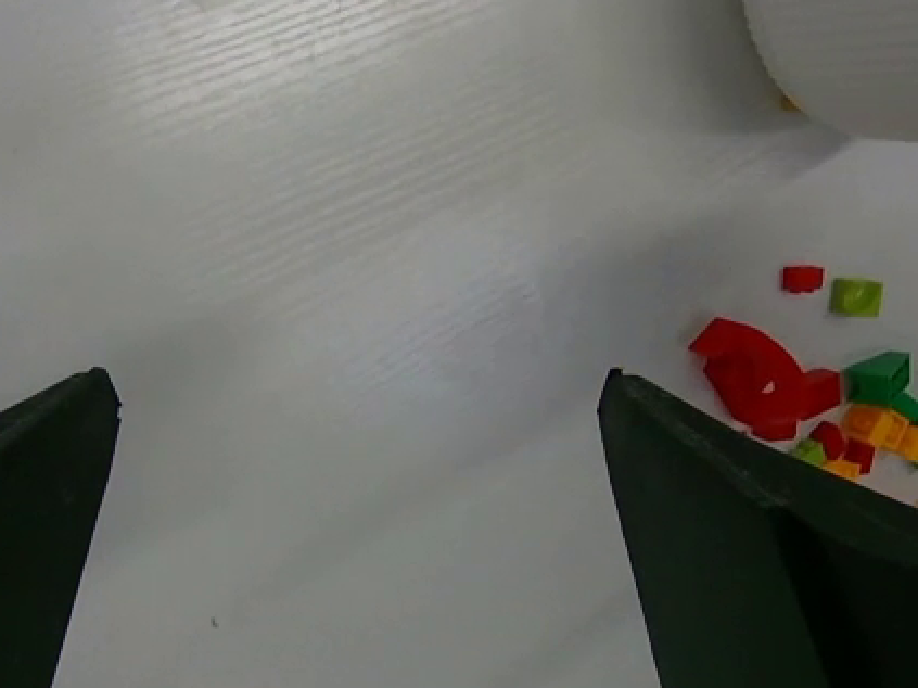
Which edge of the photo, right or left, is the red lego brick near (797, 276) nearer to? right
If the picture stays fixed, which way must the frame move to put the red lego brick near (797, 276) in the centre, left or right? right
